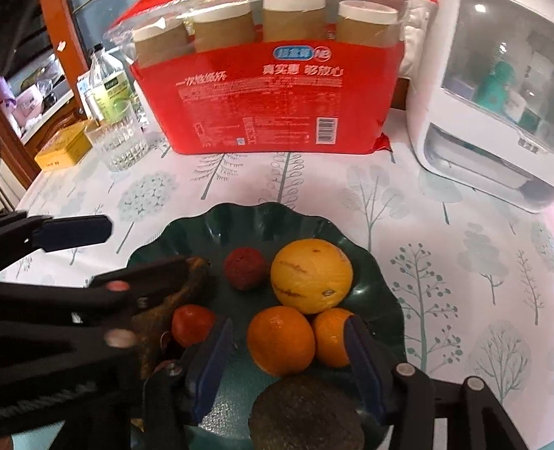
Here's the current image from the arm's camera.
Input: need distance pixel (314, 173) to pixel (462, 242)
a: 18 centimetres
b: 73 centimetres
c: 149 centimetres
d: 36 centimetres
Output: a
Input: Is pixel (462, 242) further away from the camera than pixel (146, 98)?
a: No
b: Yes
Output: a
Input: Does the camera see pixel (374, 373) at a greater distance than pixel (237, 273)?
a: Yes
b: No
Output: b
Input: Checking: how far is pixel (237, 273) from pixel (146, 98)?
a: 23 centimetres
b: 12 centimetres
Output: a
Input: Estimate the camera's range to pixel (106, 251).
a: 39 centimetres
b: 24 centimetres
c: 63 centimetres
Output: b
